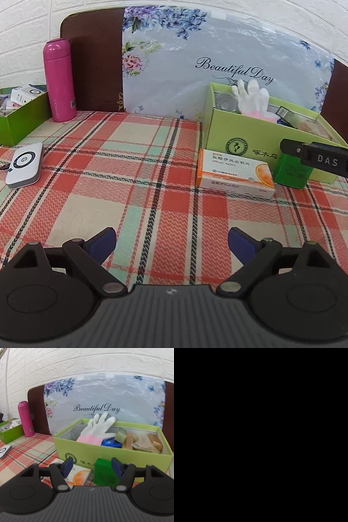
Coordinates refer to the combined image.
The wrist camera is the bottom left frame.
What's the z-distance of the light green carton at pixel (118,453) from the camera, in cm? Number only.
17.8
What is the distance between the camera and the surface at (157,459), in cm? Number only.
14.6
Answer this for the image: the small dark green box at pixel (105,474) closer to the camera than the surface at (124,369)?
yes
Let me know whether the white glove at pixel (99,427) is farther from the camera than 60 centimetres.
no
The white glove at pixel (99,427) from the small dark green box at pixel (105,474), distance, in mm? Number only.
136
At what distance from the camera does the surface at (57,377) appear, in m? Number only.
0.371
